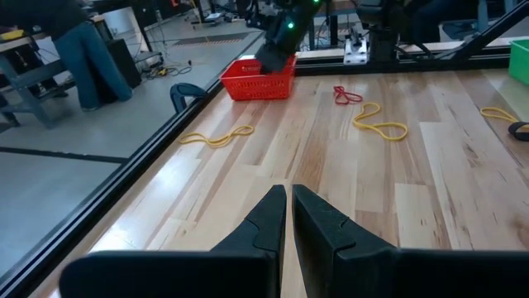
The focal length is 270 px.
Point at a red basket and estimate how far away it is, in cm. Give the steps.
Pixel: (249, 85)
Opposite edges: (222, 81), (293, 77)
Apparent span = √((293 - 222)² + (81 - 77)²) = 71 px
True span ≈ 14.6 cm
Depth = focal length · true span / apparent span = 270 · 14.6 / 71 = 55.5 cm
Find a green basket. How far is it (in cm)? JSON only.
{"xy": [515, 69], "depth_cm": 46.9}
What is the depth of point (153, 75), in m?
3.748
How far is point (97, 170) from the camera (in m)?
2.026
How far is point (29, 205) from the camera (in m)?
1.807
